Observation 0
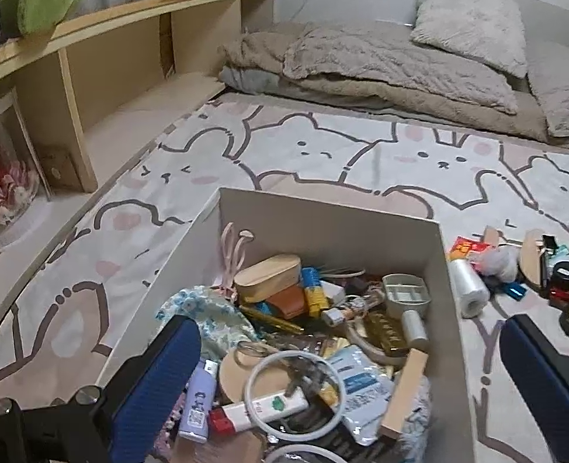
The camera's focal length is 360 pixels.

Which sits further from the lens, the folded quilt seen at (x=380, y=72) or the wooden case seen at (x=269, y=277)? folded quilt
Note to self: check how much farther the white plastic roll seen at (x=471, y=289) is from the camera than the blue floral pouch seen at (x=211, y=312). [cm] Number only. 7.0
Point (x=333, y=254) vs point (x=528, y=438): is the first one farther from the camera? Yes
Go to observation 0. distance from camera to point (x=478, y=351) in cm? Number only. 36.3
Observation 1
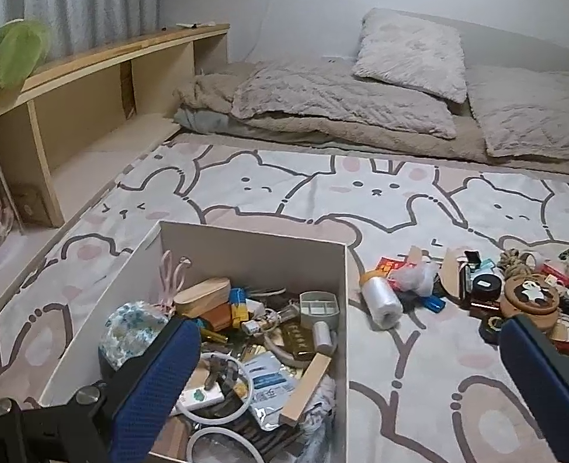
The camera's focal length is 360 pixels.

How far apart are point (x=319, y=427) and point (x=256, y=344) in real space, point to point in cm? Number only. 13.6
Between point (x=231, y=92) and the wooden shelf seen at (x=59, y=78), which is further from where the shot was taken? point (x=231, y=92)
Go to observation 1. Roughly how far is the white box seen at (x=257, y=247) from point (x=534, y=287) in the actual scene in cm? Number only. 43.1
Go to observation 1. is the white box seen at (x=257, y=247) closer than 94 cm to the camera Yes
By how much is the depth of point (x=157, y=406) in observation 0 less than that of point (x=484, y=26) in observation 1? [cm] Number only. 98.9
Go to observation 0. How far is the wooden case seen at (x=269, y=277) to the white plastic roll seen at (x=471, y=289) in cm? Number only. 24.6
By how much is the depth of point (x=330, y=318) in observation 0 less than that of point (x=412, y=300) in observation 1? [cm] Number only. 16.1
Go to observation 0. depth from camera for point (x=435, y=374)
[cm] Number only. 29.2
